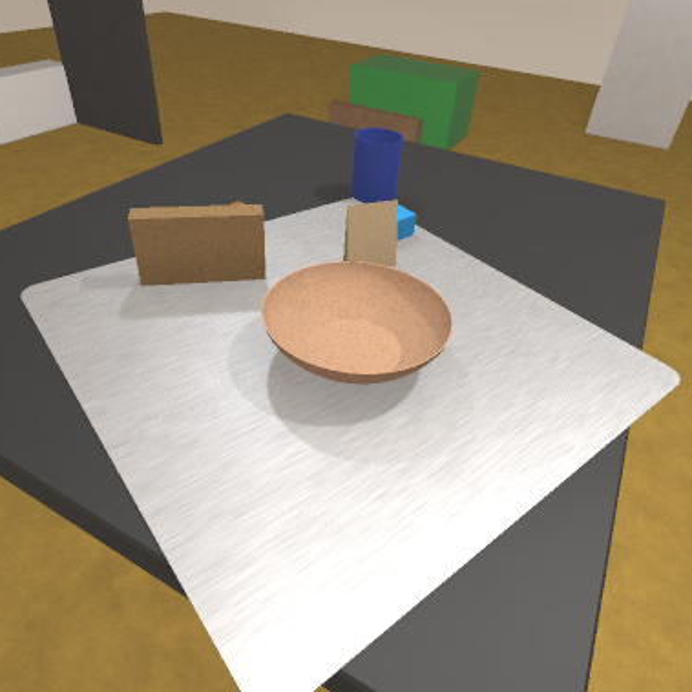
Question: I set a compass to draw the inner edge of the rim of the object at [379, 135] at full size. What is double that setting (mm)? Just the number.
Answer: 53

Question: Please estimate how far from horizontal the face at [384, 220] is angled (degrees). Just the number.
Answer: 78

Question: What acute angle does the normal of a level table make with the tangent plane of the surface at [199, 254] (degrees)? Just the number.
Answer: 0

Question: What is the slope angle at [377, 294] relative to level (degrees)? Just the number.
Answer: 44

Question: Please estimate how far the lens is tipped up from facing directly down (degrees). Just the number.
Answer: 51

